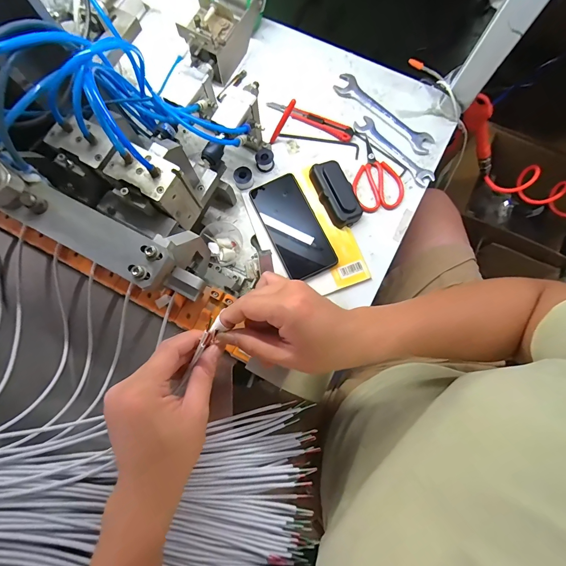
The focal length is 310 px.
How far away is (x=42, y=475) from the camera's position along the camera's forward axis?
11.12 inches

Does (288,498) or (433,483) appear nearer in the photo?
(433,483)

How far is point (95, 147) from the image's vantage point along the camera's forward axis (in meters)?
0.317

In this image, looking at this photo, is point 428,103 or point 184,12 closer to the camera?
point 428,103

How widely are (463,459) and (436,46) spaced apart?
3.821 ft

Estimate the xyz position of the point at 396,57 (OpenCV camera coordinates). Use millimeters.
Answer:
(405, -811, 1116)

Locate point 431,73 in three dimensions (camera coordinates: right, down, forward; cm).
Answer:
(24.8, -35.1, 52.0)

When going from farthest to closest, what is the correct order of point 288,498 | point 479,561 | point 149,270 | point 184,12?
1. point 184,12
2. point 288,498
3. point 149,270
4. point 479,561

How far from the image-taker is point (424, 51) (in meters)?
1.002

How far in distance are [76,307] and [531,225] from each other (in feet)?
4.212

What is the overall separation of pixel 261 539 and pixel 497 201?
1.097 metres

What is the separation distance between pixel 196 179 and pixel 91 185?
11.9cm

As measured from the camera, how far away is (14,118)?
0.878 ft

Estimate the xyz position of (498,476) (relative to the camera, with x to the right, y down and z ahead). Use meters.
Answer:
(0.137, 0.123, 0.204)

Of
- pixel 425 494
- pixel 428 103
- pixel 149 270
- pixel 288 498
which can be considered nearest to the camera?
pixel 425 494

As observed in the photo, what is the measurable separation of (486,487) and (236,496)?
0.223 m

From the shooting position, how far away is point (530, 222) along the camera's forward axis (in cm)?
104.4

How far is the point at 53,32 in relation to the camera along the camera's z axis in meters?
0.288

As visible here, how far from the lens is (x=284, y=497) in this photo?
0.319 meters

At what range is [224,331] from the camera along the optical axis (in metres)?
0.270

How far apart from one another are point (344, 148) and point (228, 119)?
0.655 ft

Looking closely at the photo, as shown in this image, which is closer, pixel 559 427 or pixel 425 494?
pixel 559 427

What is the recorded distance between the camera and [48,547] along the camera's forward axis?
275mm
